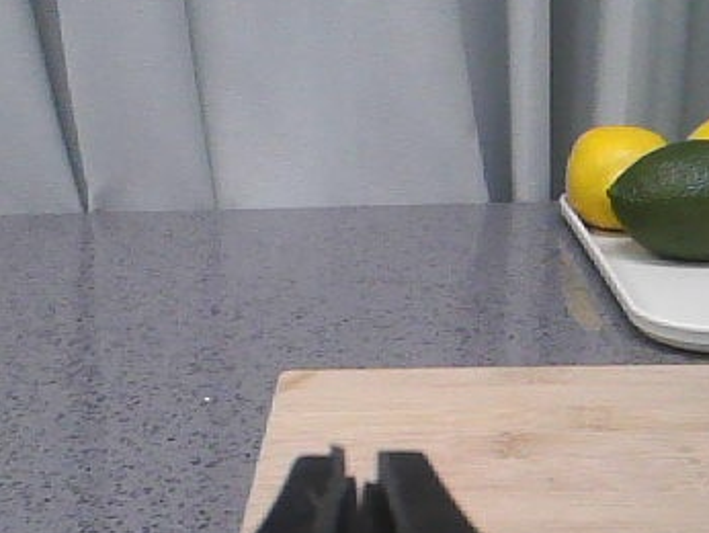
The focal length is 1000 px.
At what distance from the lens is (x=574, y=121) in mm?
710

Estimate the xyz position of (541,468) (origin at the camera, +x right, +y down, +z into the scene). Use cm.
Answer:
(5.7, 6.2, 30.6)

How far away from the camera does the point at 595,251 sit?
0.533 m

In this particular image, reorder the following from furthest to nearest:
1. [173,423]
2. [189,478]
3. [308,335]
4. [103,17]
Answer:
[103,17], [308,335], [173,423], [189,478]

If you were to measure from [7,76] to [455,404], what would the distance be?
439 millimetres

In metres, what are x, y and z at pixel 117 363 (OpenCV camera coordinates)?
(-0.103, 0.042, 0.437)

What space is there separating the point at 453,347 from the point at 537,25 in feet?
1.011

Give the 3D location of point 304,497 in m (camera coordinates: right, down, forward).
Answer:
(-0.005, 0.025, 0.107)

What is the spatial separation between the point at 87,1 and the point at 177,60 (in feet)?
0.215

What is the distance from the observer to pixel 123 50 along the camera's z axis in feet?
2.145

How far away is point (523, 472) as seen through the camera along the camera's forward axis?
0.304 metres

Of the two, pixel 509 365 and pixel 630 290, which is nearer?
pixel 509 365

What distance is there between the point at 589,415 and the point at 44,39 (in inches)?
18.66

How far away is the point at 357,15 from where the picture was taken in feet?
2.161

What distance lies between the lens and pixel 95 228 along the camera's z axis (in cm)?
66.3

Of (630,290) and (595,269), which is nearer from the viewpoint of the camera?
(630,290)

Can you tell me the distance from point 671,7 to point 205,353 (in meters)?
0.444

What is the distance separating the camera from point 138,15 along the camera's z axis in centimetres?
64.7

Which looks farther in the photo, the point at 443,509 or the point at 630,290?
the point at 630,290

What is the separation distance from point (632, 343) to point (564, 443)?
0.136 meters

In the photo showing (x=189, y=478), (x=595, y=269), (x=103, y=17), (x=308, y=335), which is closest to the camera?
(x=189, y=478)

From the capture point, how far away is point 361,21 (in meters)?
0.660

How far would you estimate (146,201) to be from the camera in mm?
691
